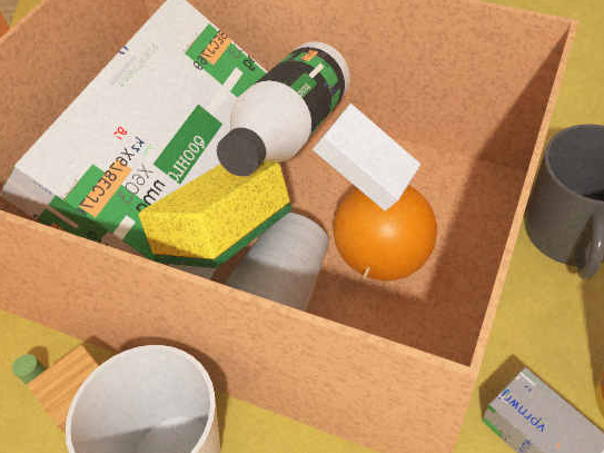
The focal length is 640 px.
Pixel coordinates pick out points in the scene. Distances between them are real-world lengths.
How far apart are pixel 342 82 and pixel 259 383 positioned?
0.247m

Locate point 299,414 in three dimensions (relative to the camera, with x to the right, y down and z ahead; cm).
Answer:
(-0.1, 13.4, 46.2)

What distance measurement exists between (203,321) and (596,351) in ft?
1.005

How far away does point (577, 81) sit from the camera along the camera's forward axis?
66.7cm

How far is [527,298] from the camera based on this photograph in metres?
0.519

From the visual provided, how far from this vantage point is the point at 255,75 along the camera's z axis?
57.6cm

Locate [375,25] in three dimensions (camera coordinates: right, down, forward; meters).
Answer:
(0.062, -0.170, 0.539)

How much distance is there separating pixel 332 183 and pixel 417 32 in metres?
0.159

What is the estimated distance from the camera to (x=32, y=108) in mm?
544

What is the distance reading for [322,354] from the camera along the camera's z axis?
360 mm

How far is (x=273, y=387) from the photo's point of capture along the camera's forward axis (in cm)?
43.9

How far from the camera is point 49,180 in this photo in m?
0.456

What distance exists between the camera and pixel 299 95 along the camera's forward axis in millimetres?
462

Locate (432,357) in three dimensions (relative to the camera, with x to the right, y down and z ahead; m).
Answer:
(0.065, 0.065, 0.316)

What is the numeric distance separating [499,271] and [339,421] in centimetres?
16.6

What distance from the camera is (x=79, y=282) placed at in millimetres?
428
